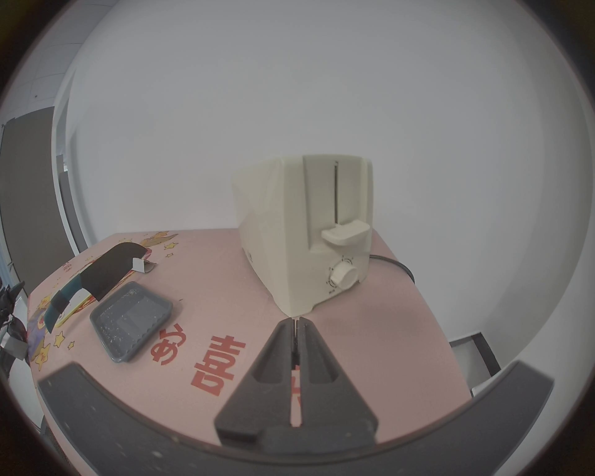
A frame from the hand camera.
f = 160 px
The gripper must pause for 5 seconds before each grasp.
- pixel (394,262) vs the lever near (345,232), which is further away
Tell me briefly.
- My answer is pixel (394,262).
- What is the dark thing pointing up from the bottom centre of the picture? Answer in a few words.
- The robot's or hand-held gripper
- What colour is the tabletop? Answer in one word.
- Pink
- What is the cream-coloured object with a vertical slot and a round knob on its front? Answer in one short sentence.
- It is a toaster.
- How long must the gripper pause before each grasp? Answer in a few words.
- 5 seconds
